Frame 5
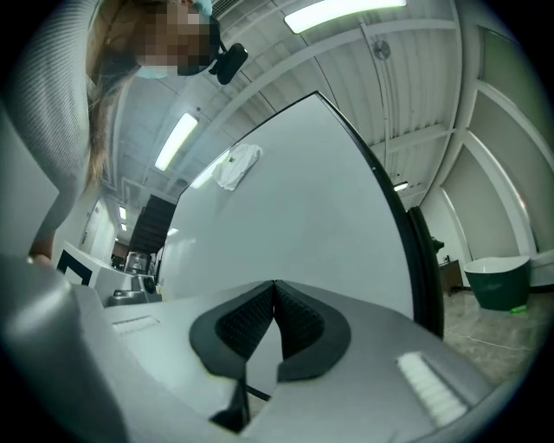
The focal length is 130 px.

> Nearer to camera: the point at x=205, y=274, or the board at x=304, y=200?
the board at x=304, y=200
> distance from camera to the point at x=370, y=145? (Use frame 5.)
157.9 cm
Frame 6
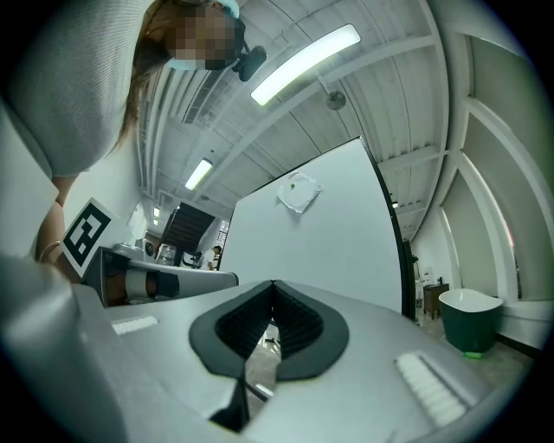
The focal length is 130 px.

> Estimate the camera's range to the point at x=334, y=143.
156.3 cm
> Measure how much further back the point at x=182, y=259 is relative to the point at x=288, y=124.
217.5 cm
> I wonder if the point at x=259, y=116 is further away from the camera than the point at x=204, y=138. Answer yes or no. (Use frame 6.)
no
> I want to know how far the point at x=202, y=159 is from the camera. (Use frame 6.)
165.6 cm
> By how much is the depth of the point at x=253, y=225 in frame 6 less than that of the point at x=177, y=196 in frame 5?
159.5 cm
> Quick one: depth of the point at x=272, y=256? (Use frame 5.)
22.9 cm
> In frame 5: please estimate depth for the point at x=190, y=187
78.8 cm
